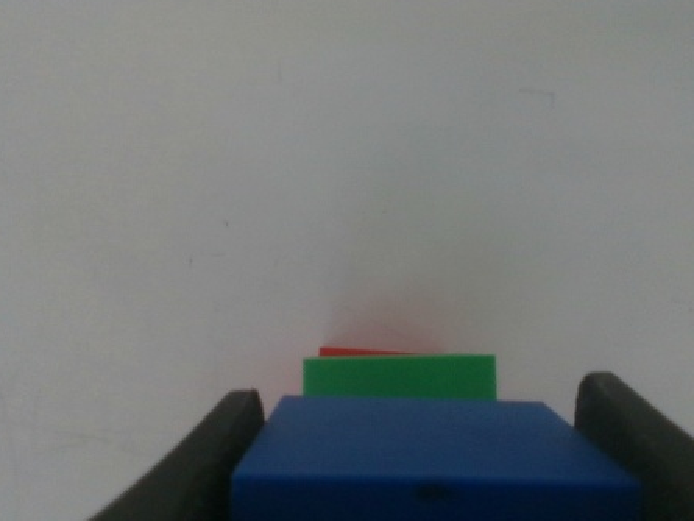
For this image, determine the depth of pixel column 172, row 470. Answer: I'd estimate 3.6 in.
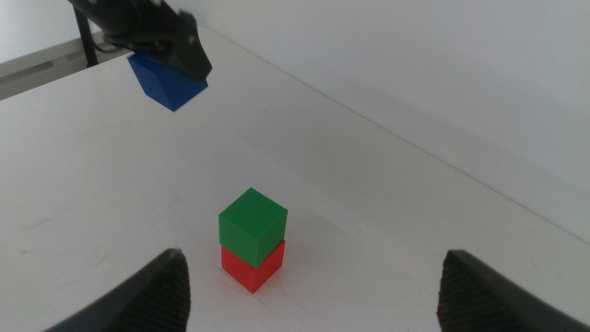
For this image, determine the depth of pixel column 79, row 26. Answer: I'd estimate 29.9 in.
